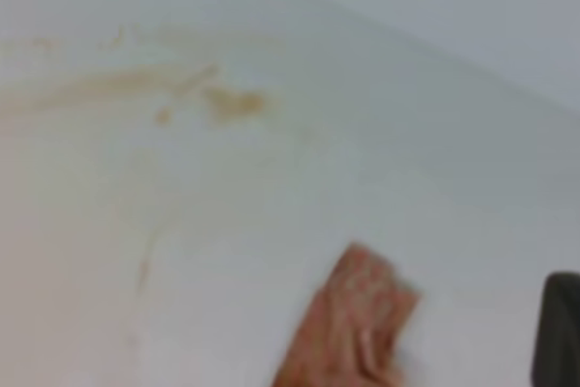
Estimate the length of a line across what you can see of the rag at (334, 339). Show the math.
Real size ≈ 6.2 cm
Edge pixels: (300, 324), (397, 368)
Size in the image = √((397 - 300)² + (368 - 324)²) = 107 px
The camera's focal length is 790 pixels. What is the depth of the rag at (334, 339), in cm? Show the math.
Depth = focal length · real size / size in the image = 790 · 6.2 / 107 = 45.8 cm
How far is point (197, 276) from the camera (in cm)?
49.6
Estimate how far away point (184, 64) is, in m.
0.59
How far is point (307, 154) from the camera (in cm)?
56.2
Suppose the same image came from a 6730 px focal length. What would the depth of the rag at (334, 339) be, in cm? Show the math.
Depth = focal length · real size / size in the image = 6730 · 6.2 / 107 = 390.0 cm
